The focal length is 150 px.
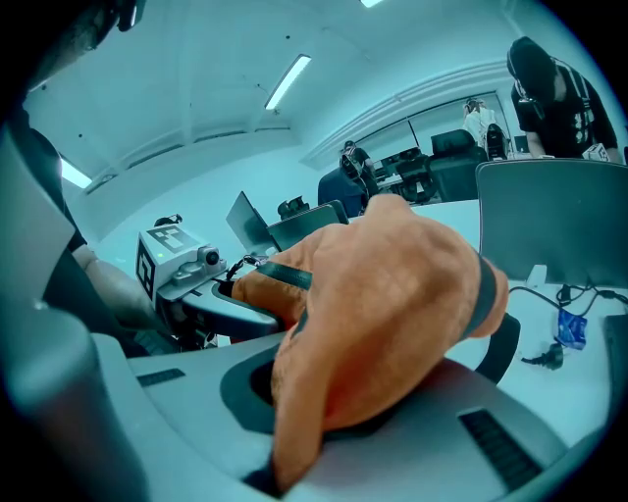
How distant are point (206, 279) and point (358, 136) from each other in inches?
152.07

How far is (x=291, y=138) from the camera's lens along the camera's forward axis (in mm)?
3270

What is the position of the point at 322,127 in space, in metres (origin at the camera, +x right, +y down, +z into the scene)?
(0.139, -2.853, 2.778)

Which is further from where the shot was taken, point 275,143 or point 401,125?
point 275,143

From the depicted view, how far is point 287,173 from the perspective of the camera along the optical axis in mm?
3164

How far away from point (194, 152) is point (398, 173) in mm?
3763

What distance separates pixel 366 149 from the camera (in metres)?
2.90

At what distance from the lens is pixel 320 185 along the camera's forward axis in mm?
1373

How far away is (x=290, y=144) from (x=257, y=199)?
5.993ft

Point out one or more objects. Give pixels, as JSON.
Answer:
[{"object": "bulging fabric", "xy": [393, 315]}]

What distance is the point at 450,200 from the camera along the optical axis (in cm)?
84.3

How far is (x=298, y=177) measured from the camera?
3312 millimetres

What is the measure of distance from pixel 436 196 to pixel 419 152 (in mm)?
816

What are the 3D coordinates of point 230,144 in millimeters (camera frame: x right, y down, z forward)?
(-1825, -2313, 2471)

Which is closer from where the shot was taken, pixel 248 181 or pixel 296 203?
pixel 296 203

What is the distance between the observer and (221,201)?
2401 mm

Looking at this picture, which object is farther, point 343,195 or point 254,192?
point 254,192

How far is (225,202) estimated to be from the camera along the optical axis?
96.03 inches
